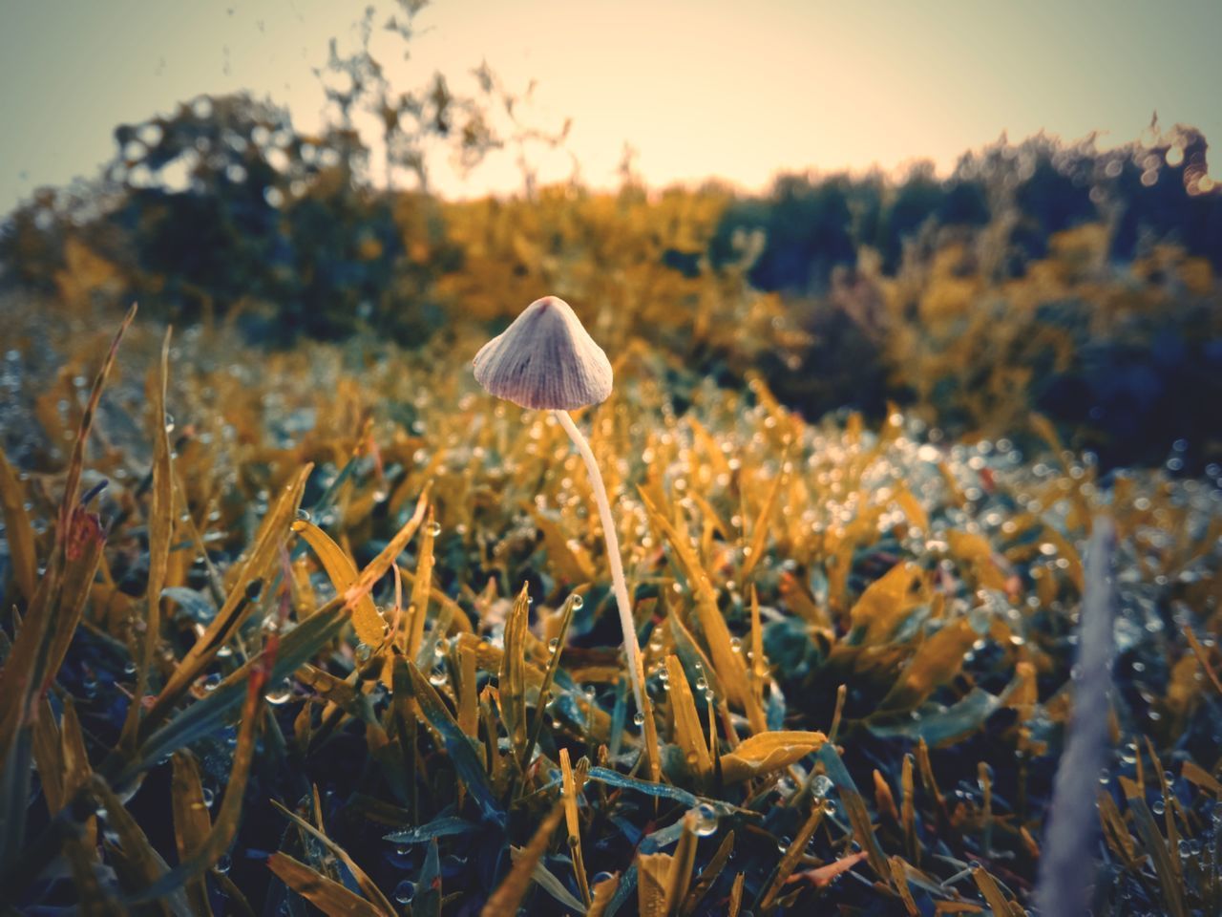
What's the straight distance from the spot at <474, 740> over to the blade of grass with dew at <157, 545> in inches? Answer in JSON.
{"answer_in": 2.4}
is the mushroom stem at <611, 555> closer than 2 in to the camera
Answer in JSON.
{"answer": false}
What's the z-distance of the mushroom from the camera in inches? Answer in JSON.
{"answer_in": 4.8}
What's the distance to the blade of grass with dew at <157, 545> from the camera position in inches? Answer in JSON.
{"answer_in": 4.7}
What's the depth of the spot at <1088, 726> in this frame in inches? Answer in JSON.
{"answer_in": 2.4}
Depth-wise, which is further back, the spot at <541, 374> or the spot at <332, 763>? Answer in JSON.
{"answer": "spot at <332, 763>"}
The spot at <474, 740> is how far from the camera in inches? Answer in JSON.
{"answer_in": 5.4}
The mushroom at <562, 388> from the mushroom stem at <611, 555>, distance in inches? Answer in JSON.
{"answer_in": 1.1}
